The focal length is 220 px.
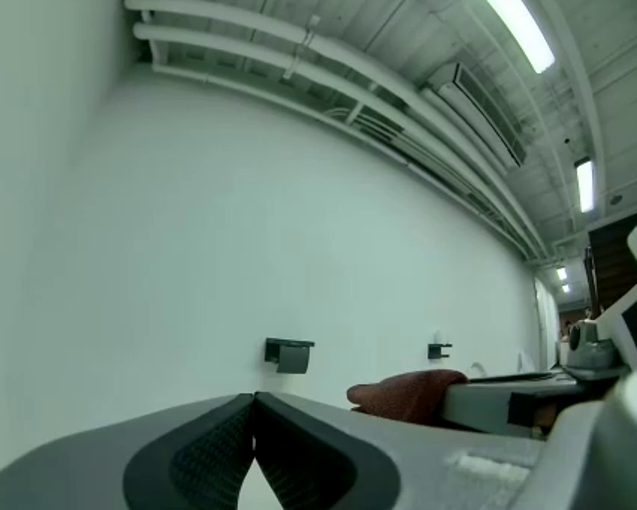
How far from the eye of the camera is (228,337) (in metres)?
0.78

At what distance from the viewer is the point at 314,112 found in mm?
1404

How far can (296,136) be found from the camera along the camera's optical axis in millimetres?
1326

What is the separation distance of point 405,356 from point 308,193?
3.568 ft

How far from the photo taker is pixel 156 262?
711 mm

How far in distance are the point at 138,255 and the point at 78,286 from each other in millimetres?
265

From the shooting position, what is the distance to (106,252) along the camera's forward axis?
613 millimetres

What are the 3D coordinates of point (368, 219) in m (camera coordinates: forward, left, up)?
(1.417, -0.307, 0.218)

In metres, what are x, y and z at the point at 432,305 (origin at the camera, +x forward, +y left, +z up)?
(1.552, -0.807, -0.334)

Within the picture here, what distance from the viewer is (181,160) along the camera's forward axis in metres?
0.89

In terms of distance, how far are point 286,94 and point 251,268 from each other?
53.07 inches

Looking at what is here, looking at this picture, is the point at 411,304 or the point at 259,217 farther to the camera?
the point at 411,304

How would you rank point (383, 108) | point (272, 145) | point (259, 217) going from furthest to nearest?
1. point (383, 108)
2. point (272, 145)
3. point (259, 217)

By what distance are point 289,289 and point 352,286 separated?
14.34 inches

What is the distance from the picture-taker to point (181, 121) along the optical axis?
37.30 inches

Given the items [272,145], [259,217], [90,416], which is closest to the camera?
[90,416]

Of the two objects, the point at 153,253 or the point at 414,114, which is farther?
the point at 414,114

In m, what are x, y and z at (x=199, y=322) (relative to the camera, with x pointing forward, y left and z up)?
(0.741, 0.439, -0.253)

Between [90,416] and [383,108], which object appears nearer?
[90,416]

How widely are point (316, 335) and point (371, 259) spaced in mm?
564

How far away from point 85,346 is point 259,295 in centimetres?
71.3

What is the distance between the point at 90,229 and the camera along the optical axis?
593 mm

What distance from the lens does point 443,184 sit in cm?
203.2
